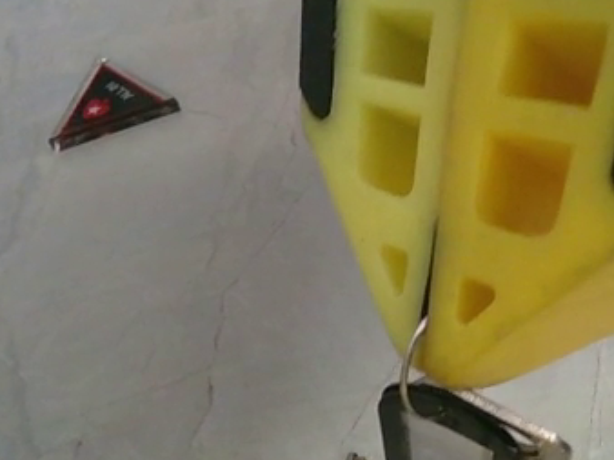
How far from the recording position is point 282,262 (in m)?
0.32

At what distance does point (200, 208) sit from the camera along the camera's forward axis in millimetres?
345

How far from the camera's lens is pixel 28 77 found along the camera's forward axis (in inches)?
17.23

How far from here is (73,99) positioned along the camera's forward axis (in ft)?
1.35

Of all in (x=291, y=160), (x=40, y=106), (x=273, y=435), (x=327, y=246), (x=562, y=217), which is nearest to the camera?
(x=562, y=217)

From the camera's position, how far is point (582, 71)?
0.229ft

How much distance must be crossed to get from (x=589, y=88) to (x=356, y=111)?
0.03 meters

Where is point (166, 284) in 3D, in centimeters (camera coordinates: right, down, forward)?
(-6.2, 2.4, 31.9)

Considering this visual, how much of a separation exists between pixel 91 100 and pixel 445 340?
1.157ft

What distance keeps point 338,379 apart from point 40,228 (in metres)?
0.17

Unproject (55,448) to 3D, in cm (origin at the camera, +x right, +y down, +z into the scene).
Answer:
(-9.7, 8.5, 27.7)

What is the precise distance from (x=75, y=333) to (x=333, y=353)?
11.4 cm

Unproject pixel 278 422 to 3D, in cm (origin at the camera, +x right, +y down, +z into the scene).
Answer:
(-1.0, 7.3, 26.7)

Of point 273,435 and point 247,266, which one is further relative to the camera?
point 247,266

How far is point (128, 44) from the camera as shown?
441 millimetres

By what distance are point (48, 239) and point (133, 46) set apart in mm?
146

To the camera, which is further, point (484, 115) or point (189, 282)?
point (189, 282)

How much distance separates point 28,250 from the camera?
34.7 cm

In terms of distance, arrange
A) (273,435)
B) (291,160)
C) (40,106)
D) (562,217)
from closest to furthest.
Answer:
1. (562,217)
2. (273,435)
3. (291,160)
4. (40,106)

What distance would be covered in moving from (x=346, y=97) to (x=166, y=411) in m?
0.22

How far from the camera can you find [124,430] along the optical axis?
27.7 centimetres

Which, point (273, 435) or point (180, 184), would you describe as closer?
point (273, 435)

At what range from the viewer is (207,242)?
13.00 inches
